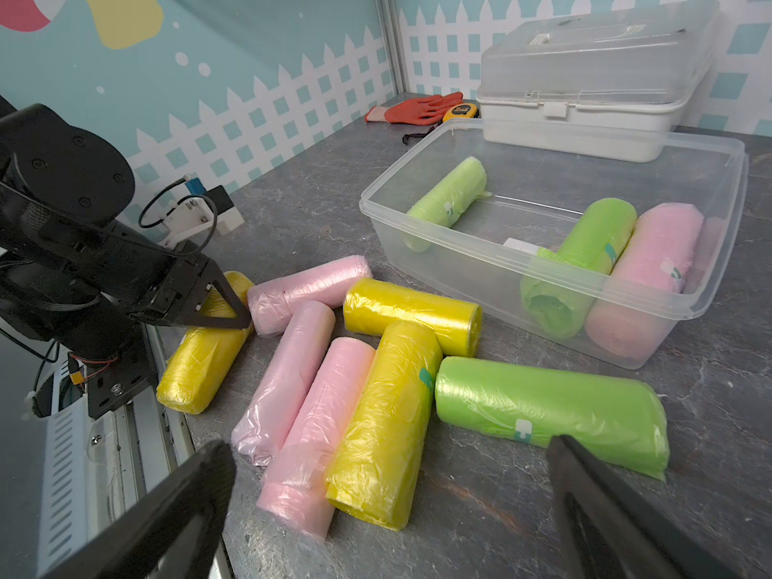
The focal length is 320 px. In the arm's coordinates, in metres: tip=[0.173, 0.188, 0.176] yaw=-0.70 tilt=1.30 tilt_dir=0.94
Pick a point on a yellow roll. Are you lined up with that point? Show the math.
Yellow roll: pixel (373, 469)
Spot straight below the gripper: (447, 571)
Error right in the picture: about -0.037 m
Error up in the picture: about 0.041 m
Picture right, in the arm's axes = (cos(yaw), sin(yaw)) = (cos(-0.70), sin(-0.70)) = (0.765, -0.644)
Picture up, in the arm's axes = (-sin(yaw), cos(yaw)) = (0.644, 0.765)
Move = error right * picture right + error up * picture up = -0.037 * (0.765, -0.644) + 0.041 * (0.644, 0.765) = (-0.002, 0.055) m
Target = tip + move = (0.173, 0.188) + (-0.002, 0.055) = (0.171, 0.243) m
Length of the move = sqrt((-0.002)^2 + 0.055^2) = 0.055 m
Lined up (within 0.02 m)? 0.055 >= 0.02, so no
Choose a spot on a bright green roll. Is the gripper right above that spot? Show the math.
Bright green roll: pixel (527, 405)
Spot straight below the gripper: (447, 571)
Error right in the picture: about 0.068 m
Error up in the picture: about 0.076 m
Picture right, in the arm's axes = (cos(yaw), sin(yaw)) = (cos(-0.70), sin(-0.70)) = (0.765, -0.644)
Picture up, in the arm's axes = (-sin(yaw), cos(yaw)) = (0.644, 0.765)
Move = error right * picture right + error up * picture up = 0.068 * (0.765, -0.644) + 0.076 * (0.644, 0.765) = (0.101, 0.014) m
Target = tip + move = (0.173, 0.188) + (0.101, 0.014) = (0.274, 0.202) m
Length of the move = sqrt(0.101^2 + 0.014^2) = 0.102 m
Lined up (within 0.02 m)? 0.102 >= 0.02, so no
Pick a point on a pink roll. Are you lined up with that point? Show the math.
Pink roll: pixel (293, 497)
Spot straight below the gripper: (447, 571)
Error right in the picture: about -0.093 m
Error up in the picture: about 0.030 m
Picture right, in the arm's axes = (cos(yaw), sin(yaw)) = (cos(-0.70), sin(-0.70)) = (0.765, -0.644)
Picture up, in the arm's axes = (-sin(yaw), cos(yaw)) = (0.644, 0.765)
Move = error right * picture right + error up * picture up = -0.093 * (0.765, -0.644) + 0.030 * (0.644, 0.765) = (-0.052, 0.083) m
Target = tip + move = (0.173, 0.188) + (-0.052, 0.083) = (0.121, 0.271) m
Length of the move = sqrt((-0.052)^2 + 0.083^2) = 0.098 m
Lined up (within 0.02 m)? 0.098 >= 0.02, so no
